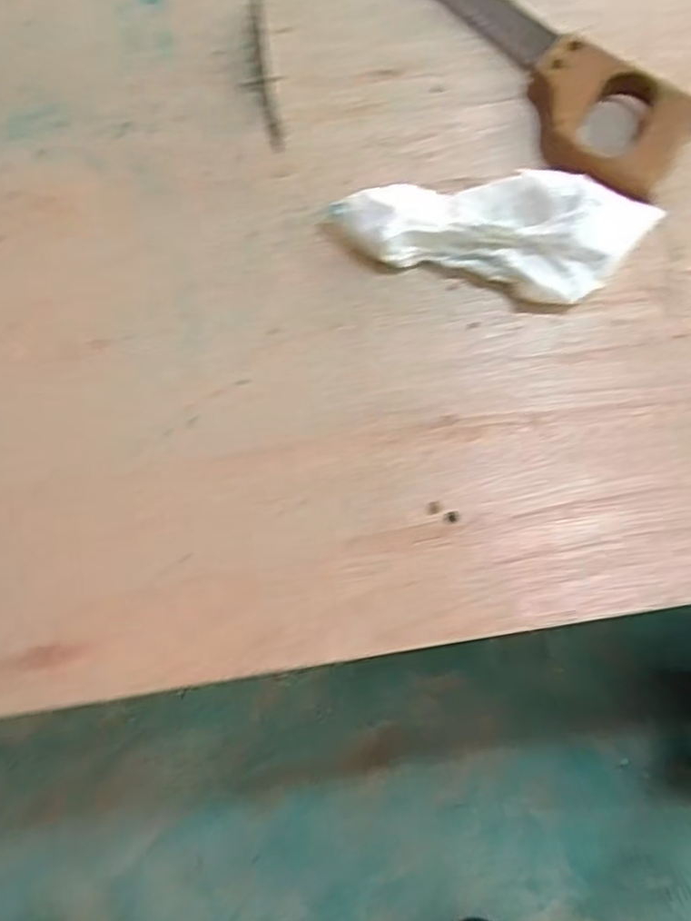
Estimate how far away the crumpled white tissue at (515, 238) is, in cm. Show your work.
Endpoints: (341, 198), (618, 270)
True size ≈ 18.0 cm
Apparent size = √((618 − 341)² + (270 − 198)²) = 286 px
Focal length ≈ 700 px
Depth = focal length × true size ÷ apparent size = 700 × 18.0 ÷ 286 = 44.1 cm
